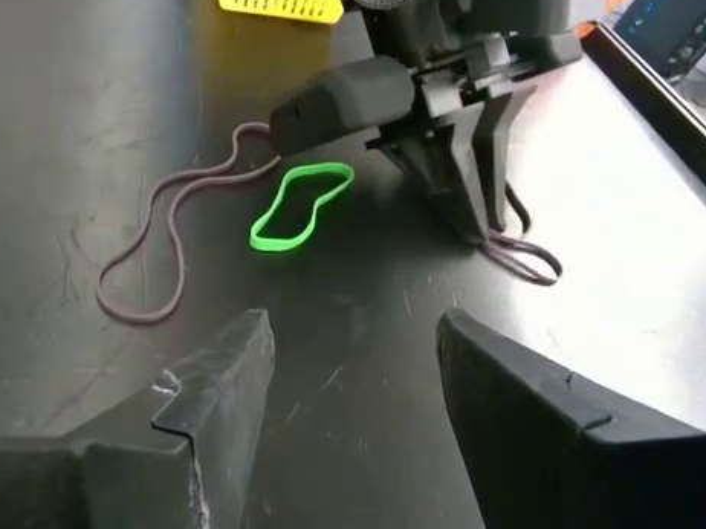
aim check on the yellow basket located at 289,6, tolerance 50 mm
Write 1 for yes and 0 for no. 0
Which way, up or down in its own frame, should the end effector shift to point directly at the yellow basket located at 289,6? Up.
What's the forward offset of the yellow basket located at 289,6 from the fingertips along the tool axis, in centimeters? 31.1 cm.
